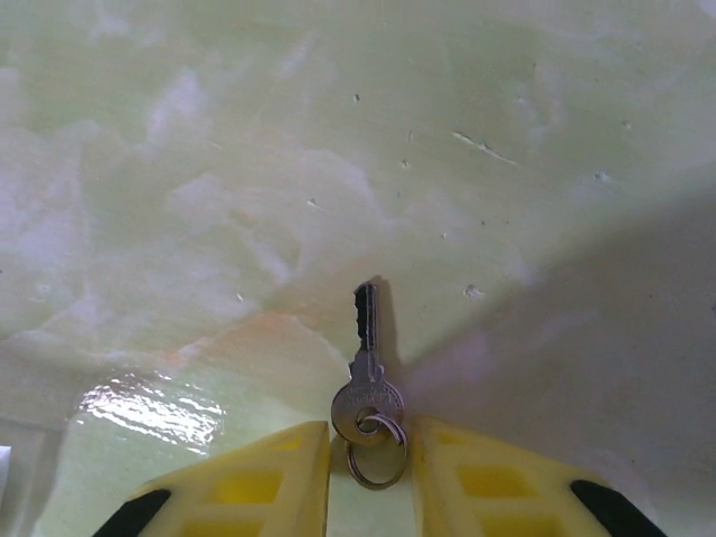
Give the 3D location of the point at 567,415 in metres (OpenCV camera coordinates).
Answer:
(0.045, 0.032, 0.095)

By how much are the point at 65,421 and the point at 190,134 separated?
71 mm

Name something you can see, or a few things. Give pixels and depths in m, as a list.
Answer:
- tiny silver key [367, 369]: 0.095 m

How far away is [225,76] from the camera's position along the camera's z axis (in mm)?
102

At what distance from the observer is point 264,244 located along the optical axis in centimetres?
9.9

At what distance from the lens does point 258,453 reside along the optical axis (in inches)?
2.95

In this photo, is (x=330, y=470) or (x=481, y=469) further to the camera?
(x=330, y=470)

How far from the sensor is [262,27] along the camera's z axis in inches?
4.03

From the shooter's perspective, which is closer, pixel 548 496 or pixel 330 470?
pixel 548 496

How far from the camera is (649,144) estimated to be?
0.10 metres

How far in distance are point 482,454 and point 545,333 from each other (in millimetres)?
35

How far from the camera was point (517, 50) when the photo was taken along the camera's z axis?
0.329 ft

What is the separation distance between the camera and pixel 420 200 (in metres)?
0.10

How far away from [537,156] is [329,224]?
50 mm

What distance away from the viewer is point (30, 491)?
0.318 feet

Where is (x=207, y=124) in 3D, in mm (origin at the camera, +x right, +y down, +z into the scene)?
(-36, -34, 101)

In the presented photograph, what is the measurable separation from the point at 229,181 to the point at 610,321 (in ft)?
0.30
